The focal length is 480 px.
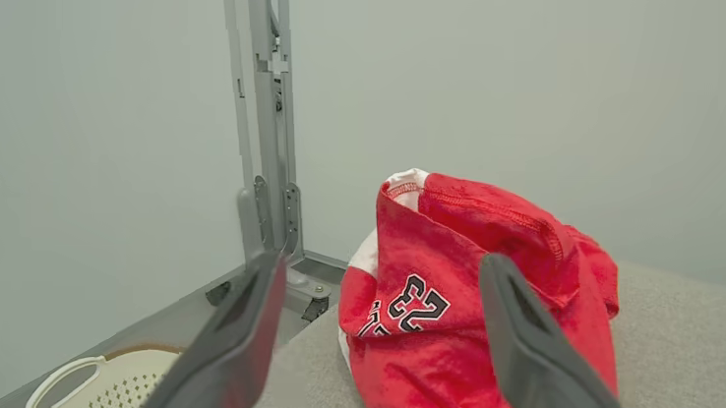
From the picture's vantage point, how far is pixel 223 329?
81 mm

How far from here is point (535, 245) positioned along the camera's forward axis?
276mm

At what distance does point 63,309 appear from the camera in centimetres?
72.9

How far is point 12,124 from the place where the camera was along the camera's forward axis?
632mm

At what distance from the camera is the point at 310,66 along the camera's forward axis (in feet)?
3.177

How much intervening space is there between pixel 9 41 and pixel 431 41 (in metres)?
0.605

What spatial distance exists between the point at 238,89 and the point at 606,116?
65.1 cm

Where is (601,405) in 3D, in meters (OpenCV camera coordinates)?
(0.034, 0.029, 0.066)

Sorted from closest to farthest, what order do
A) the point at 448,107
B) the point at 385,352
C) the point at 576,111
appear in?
1. the point at 385,352
2. the point at 576,111
3. the point at 448,107

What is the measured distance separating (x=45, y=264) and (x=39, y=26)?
1.085ft

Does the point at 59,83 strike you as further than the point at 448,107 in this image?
No

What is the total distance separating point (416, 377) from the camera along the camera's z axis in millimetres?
276

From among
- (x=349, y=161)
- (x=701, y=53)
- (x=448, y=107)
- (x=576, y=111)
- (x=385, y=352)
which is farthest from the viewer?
(x=349, y=161)

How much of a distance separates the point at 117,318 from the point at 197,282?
0.170 meters

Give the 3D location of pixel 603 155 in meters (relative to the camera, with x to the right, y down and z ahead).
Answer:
(0.371, -0.074, 0.742)

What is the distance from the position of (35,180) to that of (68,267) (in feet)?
0.470

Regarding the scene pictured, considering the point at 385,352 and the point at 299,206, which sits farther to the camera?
the point at 299,206

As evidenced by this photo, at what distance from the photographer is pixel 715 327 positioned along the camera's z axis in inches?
14.27

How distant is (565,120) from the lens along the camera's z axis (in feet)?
2.478

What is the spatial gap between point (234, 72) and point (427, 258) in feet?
2.465

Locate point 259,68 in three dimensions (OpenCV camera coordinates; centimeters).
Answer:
(-20.9, -27.5, 100.0)

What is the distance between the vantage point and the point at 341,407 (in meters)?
0.307

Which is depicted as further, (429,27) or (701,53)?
(429,27)
